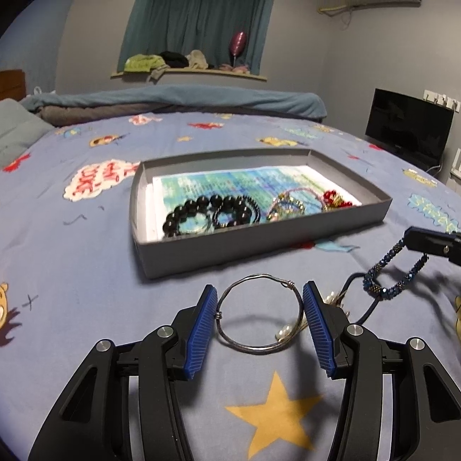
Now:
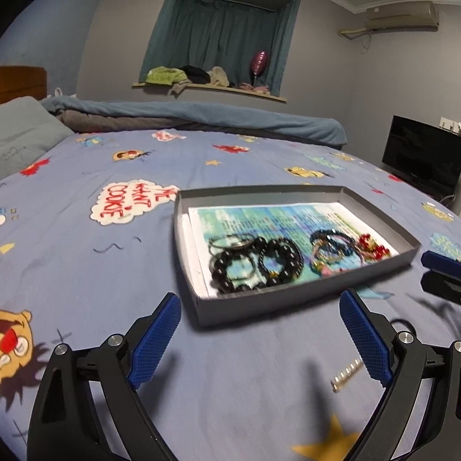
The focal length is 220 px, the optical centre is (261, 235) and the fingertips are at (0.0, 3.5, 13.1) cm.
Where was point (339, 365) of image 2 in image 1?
[286, 316]
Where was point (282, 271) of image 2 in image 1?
[232, 221]
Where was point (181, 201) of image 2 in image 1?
[145, 171]
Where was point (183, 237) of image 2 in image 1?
[139, 199]
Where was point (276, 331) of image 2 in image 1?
[220, 280]
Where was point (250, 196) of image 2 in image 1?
[213, 162]
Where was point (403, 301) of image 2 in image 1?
[369, 253]
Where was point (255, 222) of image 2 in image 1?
[216, 185]
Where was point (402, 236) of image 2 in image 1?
[371, 192]
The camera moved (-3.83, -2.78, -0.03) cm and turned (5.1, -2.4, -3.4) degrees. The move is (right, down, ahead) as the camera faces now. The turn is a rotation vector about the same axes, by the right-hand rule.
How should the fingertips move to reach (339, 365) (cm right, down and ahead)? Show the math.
Same point in image 1: (286, 316)
Lens distortion: too large to triangulate
Estimated depth ≈ 13.4 cm
Right of the camera ≈ 5.8 cm
Down from the camera ≈ 9.6 cm
From the fingertips = (right, down, depth) − fingertips = (5.8, 9.6, 13.4) − (0.0, 3.5, 13.1) = (5.8, 6.1, 0.3) cm
Between the fingers? no
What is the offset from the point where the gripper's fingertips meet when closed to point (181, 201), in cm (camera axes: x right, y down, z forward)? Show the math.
Same point in image 1: (145, 171)
Lens distortion: too large to triangulate
Estimated depth ≈ 28.2 cm
Right of the camera ≈ -10.8 cm
Down from the camera ≈ -4.6 cm
From the fingertips = (right, down, depth) − fingertips = (-10.8, -4.6, 28.2) − (0.0, 3.5, 13.1) = (-10.8, -8.1, 15.1) cm
Between the fingers? no
